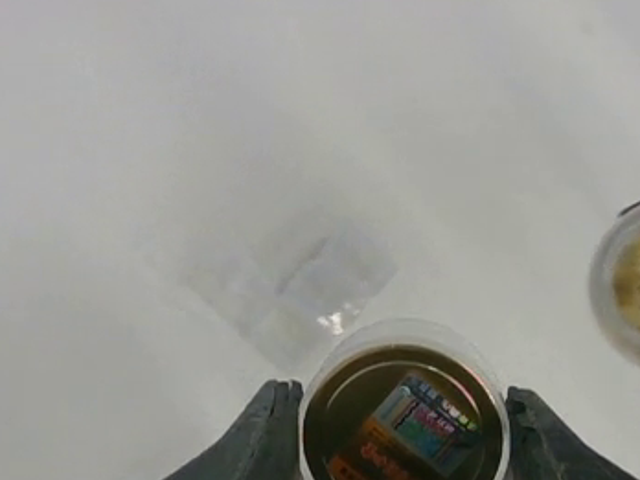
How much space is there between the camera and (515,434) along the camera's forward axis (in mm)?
119

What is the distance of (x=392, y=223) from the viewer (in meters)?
0.448

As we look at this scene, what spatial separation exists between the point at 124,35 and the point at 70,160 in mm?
82

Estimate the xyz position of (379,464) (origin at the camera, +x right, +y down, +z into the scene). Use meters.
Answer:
(0.011, 0.041, 0.130)

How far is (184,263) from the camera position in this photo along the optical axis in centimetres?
40.7

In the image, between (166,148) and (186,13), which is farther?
(186,13)

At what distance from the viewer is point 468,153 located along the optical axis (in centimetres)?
47.9

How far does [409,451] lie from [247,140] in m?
0.329

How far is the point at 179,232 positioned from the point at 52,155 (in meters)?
0.075

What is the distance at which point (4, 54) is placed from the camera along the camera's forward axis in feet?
1.372

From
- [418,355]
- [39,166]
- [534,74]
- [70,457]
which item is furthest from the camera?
[534,74]

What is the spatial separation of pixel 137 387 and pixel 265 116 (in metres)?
0.174

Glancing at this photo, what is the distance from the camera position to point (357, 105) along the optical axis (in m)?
0.467

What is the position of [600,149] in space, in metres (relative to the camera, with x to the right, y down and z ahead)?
(0.204, -0.066, 0.511)

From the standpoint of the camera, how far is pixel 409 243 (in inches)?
17.58

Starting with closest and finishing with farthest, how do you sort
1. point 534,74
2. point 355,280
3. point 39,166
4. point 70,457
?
point 70,457, point 39,166, point 355,280, point 534,74

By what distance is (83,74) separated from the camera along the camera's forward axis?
1.398 feet

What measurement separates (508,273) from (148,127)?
234mm

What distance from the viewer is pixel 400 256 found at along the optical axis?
44.2 cm

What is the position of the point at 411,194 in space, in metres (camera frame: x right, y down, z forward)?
(0.058, -0.029, 0.458)

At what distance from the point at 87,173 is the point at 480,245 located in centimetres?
23.4

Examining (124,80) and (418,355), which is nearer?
(418,355)

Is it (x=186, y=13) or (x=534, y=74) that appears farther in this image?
(x=534, y=74)
